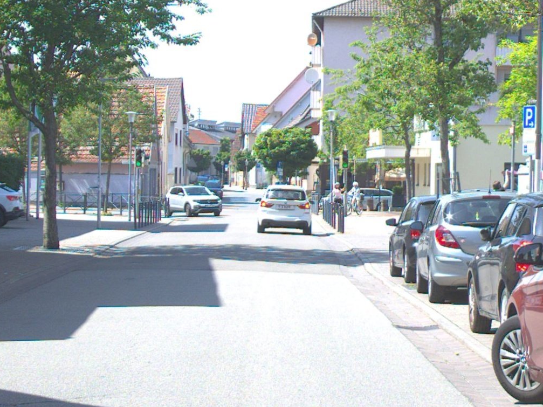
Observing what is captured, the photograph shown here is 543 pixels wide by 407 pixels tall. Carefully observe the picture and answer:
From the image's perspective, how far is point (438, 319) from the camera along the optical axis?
21.4m

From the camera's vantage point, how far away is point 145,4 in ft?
148

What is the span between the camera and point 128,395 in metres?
12.3

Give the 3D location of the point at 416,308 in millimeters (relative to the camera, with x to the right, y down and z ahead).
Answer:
(1845, 1330, 23523)

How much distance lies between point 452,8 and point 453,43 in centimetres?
63

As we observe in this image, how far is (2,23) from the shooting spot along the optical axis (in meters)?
44.5

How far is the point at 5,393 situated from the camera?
40.1 ft

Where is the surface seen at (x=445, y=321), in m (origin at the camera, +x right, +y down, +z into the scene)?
(2.00, 1.34, 21.20)

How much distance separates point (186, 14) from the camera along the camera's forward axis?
43.6 meters

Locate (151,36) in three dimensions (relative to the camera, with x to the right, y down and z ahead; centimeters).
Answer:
(-290, -400, 4469)

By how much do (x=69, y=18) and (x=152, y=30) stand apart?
9.26 ft

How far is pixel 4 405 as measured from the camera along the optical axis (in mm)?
11583

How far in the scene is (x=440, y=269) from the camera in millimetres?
25319

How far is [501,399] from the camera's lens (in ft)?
42.8
